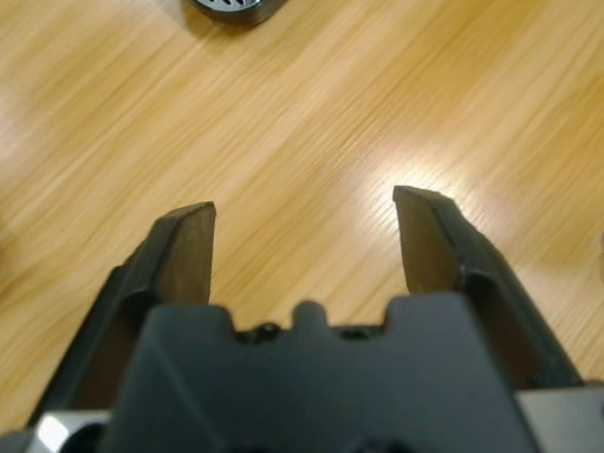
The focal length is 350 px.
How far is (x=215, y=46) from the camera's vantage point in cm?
25.2

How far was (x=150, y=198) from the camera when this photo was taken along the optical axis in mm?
236

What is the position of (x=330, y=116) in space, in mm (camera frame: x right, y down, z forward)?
(20, -78, 249)

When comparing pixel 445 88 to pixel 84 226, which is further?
pixel 445 88

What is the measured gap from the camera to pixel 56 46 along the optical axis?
24.7 cm

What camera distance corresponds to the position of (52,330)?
0.223m

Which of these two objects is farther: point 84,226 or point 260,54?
point 260,54

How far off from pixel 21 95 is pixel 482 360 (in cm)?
31.1

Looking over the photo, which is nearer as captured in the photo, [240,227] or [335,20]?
[240,227]

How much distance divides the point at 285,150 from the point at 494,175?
14.9 cm

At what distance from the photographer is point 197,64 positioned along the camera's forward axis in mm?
250

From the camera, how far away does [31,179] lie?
0.769 ft

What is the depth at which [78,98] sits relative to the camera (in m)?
0.243

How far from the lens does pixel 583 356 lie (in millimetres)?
235

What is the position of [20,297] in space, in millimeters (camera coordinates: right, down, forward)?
(-181, 46, 224)

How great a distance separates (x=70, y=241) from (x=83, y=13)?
16.4cm

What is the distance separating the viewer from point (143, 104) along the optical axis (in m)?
0.244

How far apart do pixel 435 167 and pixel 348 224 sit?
2.94 inches

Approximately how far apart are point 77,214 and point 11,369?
106 millimetres

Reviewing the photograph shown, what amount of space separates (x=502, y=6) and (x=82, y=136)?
0.321 m

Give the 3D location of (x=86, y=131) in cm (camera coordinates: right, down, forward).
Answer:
(-14.7, -6.5, 24.0)
